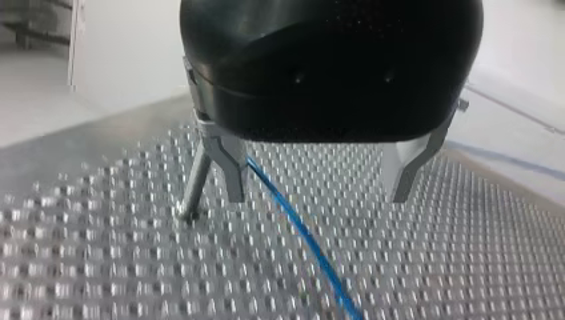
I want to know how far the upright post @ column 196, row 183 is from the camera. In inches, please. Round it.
About 12 inches

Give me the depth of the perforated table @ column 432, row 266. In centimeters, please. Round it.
About 38 centimeters

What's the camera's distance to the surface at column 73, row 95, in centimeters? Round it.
About 167 centimeters

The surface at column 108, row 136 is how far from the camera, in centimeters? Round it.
About 36 centimeters

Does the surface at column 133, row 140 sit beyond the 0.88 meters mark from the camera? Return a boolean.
False

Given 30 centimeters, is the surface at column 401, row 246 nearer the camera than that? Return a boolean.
False

